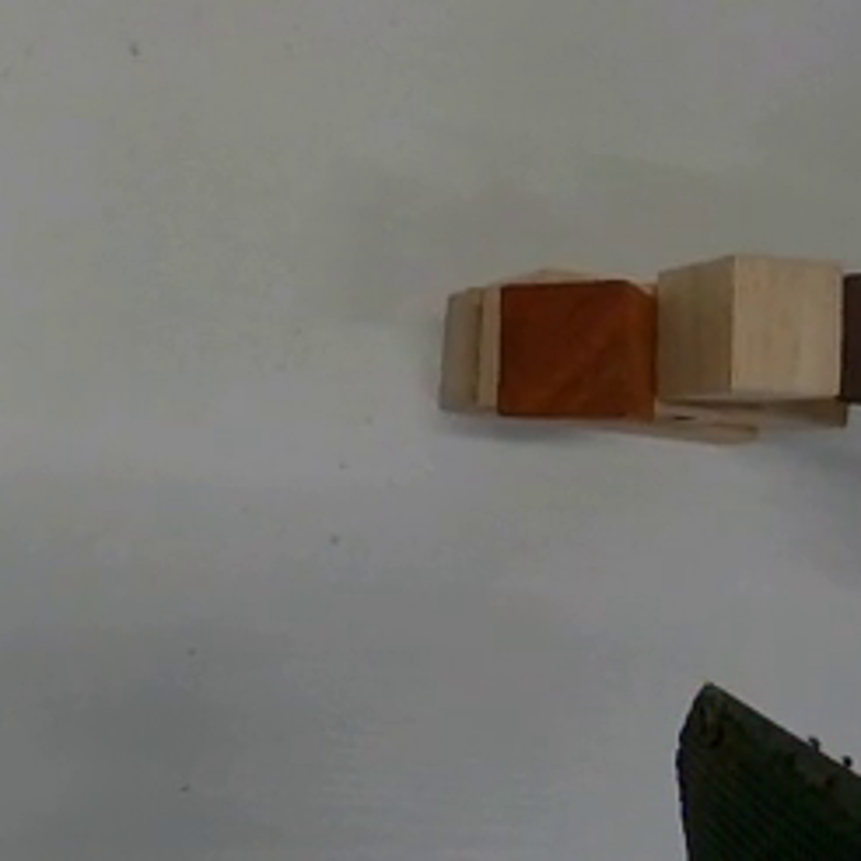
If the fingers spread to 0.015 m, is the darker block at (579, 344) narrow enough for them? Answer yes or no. no
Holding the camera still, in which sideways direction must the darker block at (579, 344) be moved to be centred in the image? left
